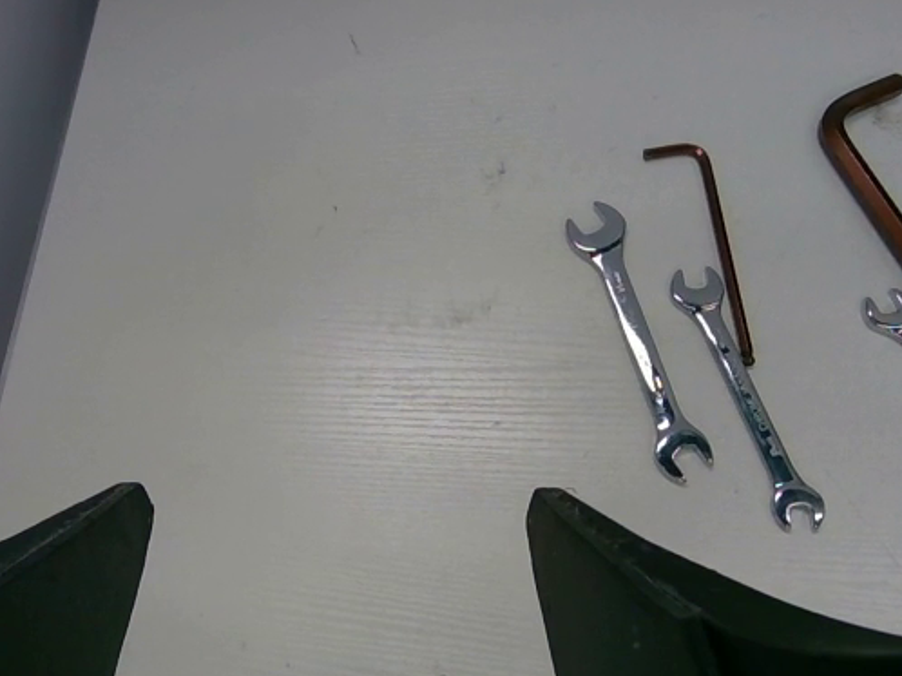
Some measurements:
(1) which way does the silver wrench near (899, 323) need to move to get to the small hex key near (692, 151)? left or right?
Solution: left
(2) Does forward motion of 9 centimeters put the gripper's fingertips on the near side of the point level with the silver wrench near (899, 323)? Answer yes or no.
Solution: Yes
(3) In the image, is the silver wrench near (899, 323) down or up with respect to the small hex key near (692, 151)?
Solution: down
